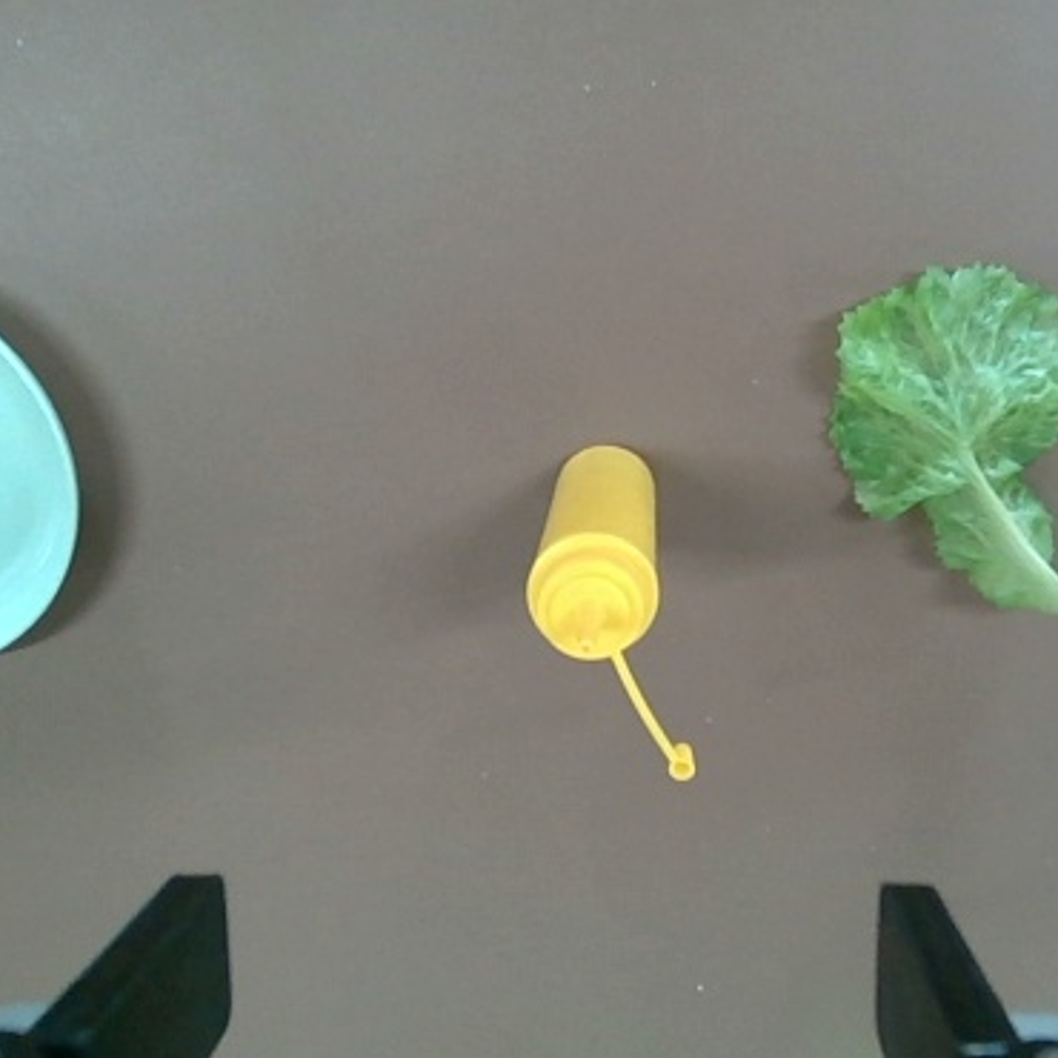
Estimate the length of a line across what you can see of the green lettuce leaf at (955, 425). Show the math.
Actual span ≈ 13.7 cm
Edge pixels: (950, 273), (961, 570)
Apparent span = √((961 - 950)² + (570 - 273)²) = 297 px
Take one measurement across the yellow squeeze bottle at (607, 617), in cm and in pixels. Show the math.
Actual span ≈ 4.2 cm
Edge pixels: (537, 628), (656, 611)
Apparent span = √((656 - 537)² + (628 - 611)²) = 120 px
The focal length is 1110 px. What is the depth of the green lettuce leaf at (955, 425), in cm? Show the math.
Distance = focal length · actual span / apparent span = 1110 · 13.7 / 297 = 51.2 cm
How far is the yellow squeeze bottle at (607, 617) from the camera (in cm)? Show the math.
Distance = focal length · actual span / apparent span = 1110 · 4.2 / 120 = 38.9 cm
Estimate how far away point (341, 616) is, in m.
0.552
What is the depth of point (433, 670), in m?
0.561
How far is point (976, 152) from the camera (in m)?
0.478
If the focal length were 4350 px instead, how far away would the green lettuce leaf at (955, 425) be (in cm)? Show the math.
Distance = focal length · actual span / apparent span = 4350 · 13.7 / 297 = 200.7 cm
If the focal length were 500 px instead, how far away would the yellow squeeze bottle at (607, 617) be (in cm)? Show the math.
Distance = focal length · actual span / apparent span = 500 · 4.2 / 120 = 17.5 cm
